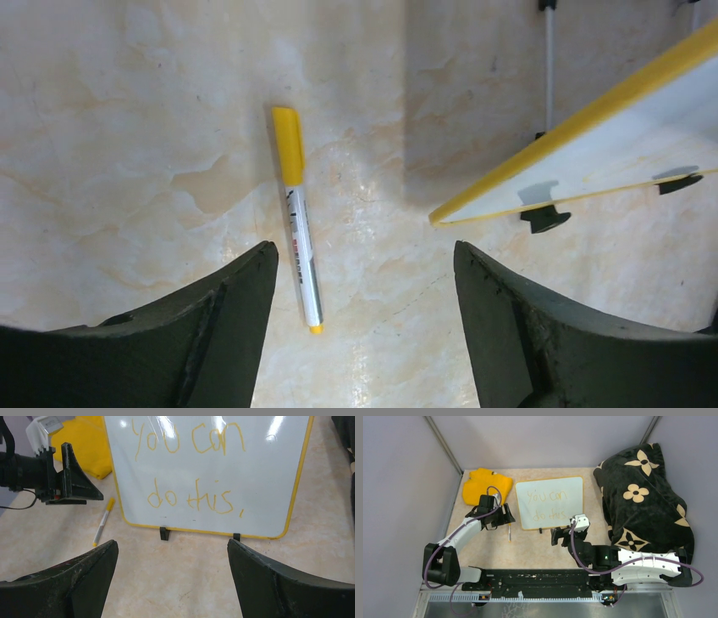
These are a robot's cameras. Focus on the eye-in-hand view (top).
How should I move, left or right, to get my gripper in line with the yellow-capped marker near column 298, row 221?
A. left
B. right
A. left
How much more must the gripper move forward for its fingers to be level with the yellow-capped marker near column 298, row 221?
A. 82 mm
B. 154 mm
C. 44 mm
C. 44 mm
